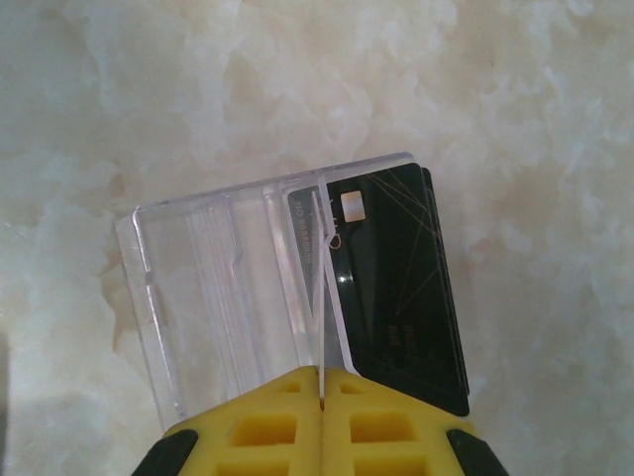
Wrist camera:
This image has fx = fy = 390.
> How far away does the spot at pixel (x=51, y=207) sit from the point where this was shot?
6.6 inches
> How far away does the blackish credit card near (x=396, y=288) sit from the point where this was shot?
5.7 inches
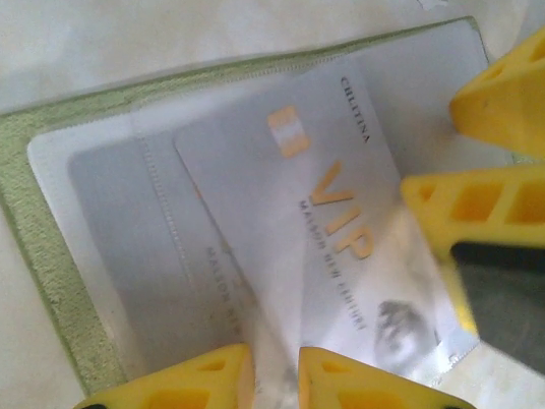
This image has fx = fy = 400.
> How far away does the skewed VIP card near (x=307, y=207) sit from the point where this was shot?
3.9 inches
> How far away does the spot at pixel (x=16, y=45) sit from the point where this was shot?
3.2 inches
